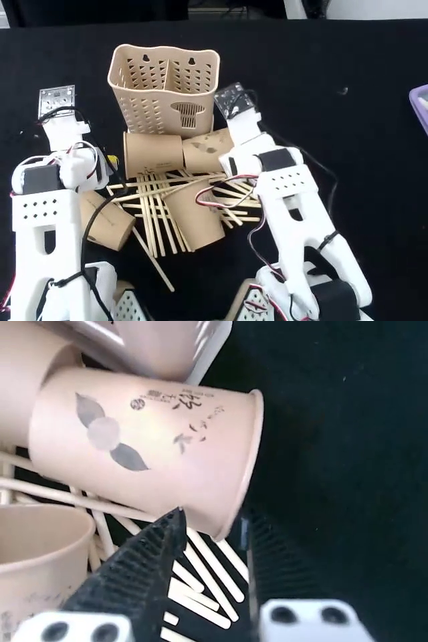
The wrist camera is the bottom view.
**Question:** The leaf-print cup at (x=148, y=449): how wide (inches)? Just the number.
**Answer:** 2.4

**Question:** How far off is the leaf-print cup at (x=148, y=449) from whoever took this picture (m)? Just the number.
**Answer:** 0.130

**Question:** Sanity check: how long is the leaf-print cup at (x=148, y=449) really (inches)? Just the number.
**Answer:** 3.8

